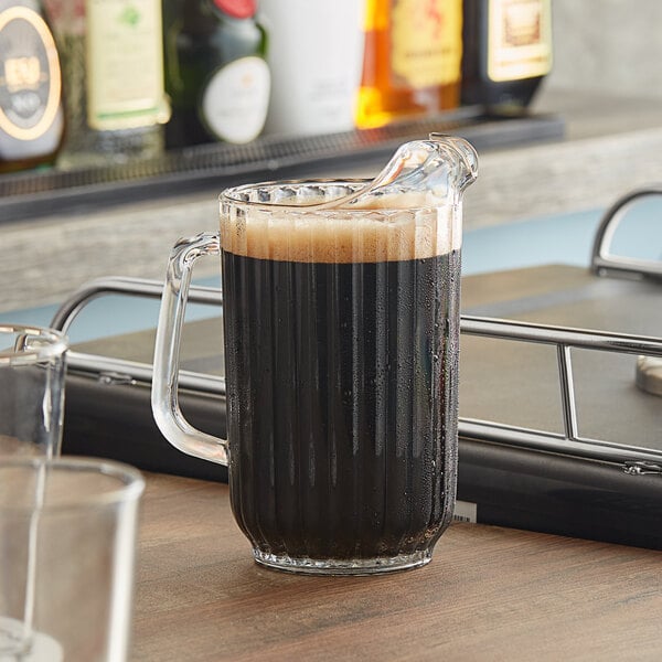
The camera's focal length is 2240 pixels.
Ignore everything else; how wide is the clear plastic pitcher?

~0.5 ft

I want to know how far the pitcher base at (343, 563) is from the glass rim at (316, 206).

~0.6 ft

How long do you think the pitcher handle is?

~0.4 ft

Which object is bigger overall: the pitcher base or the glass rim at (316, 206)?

The glass rim

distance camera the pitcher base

~4.0 ft

